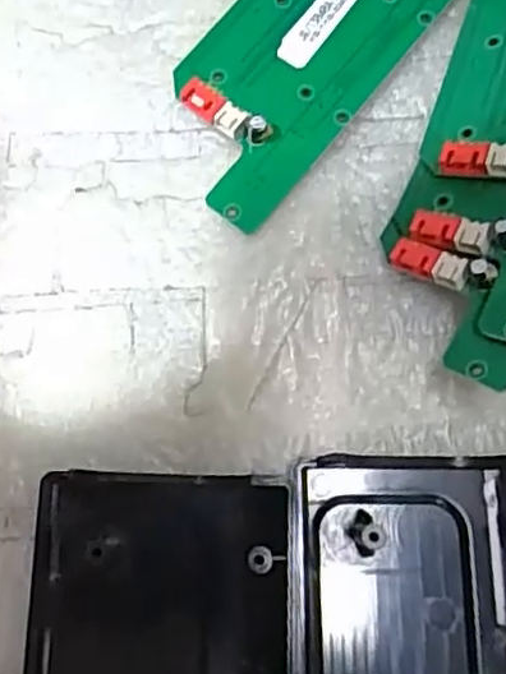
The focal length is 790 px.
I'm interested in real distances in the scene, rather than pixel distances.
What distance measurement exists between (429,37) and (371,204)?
0.196ft

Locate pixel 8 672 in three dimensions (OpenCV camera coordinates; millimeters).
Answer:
(-64, 87, 214)

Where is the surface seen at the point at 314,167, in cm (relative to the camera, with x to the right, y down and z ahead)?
(1.9, -5.1, 23.9)

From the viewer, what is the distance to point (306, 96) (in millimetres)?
241

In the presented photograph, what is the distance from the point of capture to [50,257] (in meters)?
0.23

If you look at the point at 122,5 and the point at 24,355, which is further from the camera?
the point at 122,5

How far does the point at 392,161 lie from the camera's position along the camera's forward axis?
0.24 m

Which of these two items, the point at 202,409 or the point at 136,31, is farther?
the point at 136,31

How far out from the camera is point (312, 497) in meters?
0.22

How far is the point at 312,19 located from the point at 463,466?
0.469 ft

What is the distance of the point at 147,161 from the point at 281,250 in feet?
0.17

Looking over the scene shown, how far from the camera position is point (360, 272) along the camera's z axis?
236 mm

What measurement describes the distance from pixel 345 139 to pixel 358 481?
4.03 inches

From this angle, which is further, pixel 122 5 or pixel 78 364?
pixel 122 5

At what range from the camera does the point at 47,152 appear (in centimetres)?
24.1

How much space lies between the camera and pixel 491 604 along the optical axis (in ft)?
0.71

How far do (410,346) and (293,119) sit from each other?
0.253 feet

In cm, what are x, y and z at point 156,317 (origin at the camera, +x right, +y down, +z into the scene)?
(-2.8, -0.6, 23.4)

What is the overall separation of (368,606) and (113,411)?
0.09 meters

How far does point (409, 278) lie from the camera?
235mm

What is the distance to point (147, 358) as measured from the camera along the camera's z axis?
23.0 centimetres
